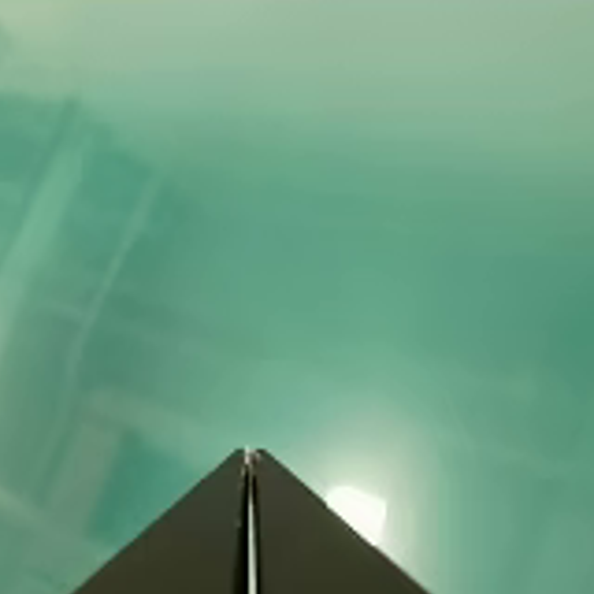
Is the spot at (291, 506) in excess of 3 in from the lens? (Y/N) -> Y
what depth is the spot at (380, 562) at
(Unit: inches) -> It's roughly 4.7 in from the lens.
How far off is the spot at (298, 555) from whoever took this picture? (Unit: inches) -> 4.8 in or so.
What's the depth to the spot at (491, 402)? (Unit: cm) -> Its depth is about 43.5 cm.
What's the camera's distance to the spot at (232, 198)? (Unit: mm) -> It's about 538 mm away.
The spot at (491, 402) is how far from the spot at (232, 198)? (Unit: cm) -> 20.7 cm
